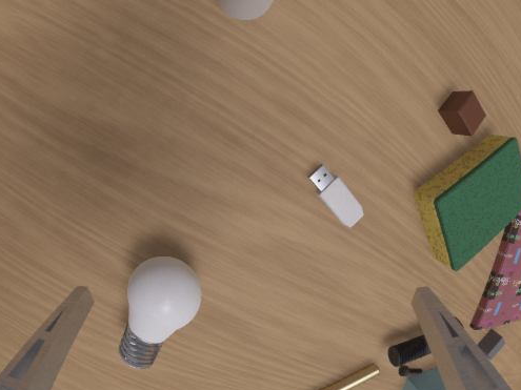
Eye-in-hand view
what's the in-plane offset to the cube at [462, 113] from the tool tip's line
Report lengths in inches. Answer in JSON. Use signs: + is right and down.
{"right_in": 5.5, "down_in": -1.7}

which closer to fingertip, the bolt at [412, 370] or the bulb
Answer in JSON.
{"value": "bulb"}

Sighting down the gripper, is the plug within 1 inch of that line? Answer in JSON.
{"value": false}

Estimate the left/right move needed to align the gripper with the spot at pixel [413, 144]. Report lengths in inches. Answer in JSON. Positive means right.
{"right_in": 4.3}

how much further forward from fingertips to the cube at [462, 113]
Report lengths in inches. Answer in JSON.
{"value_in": 4.9}

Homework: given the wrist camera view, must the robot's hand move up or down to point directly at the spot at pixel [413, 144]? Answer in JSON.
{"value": "up"}

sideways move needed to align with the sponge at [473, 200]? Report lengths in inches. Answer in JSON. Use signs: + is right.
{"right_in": 6.0}

